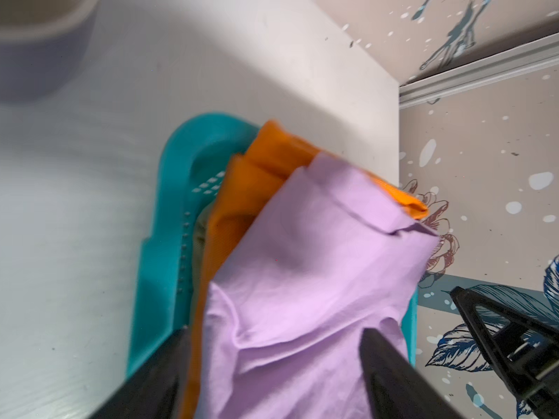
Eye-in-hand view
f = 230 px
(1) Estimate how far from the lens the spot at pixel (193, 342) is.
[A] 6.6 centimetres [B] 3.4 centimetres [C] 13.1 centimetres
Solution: C
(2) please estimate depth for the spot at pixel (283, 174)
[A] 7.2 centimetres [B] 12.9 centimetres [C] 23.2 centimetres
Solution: B
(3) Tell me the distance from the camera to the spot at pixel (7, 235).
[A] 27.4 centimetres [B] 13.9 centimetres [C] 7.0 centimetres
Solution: B
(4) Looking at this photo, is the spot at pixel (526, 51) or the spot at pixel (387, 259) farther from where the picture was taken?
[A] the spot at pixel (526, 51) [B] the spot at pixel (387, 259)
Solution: A
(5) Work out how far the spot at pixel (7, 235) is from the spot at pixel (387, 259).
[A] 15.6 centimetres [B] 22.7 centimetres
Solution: B
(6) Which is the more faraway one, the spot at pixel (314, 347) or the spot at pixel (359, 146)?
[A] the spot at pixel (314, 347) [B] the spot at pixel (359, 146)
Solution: B
